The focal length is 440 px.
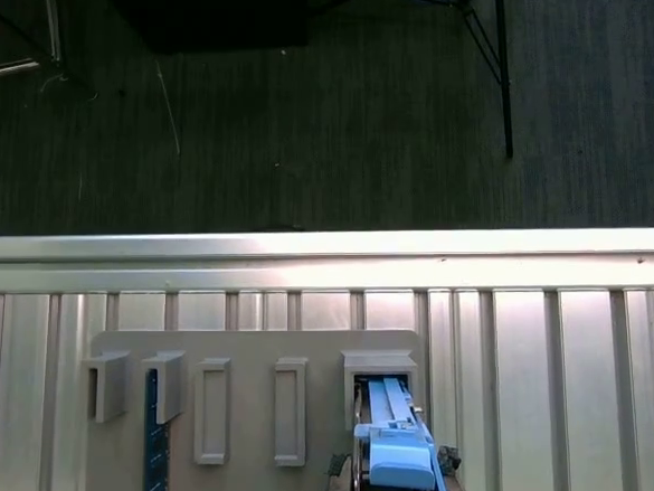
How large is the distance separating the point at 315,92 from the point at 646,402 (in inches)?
37.29

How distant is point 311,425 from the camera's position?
259 millimetres

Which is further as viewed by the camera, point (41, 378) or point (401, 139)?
point (401, 139)

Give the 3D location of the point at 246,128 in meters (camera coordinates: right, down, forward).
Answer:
(-0.194, -0.283, 1.067)

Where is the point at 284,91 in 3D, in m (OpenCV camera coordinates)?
(-0.103, -0.372, 1.067)

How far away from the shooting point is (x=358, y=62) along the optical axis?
41.91 inches

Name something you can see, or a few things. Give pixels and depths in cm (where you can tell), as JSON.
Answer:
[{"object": "holder plate", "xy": [247, 347], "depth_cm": 26.1}, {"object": "disk", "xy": [398, 447]}]

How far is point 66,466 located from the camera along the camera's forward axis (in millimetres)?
270

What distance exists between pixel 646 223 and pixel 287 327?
3.646 feet

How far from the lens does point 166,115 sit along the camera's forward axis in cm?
107.5

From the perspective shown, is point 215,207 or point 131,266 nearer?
point 131,266

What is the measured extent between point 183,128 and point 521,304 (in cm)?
98.1

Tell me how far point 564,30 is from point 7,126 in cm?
138.4

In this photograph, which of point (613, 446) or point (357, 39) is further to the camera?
point (357, 39)

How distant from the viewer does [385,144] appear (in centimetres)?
105.3

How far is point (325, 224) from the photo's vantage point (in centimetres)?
105.1

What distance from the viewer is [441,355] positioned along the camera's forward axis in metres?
0.271

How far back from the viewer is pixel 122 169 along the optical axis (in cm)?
107.3
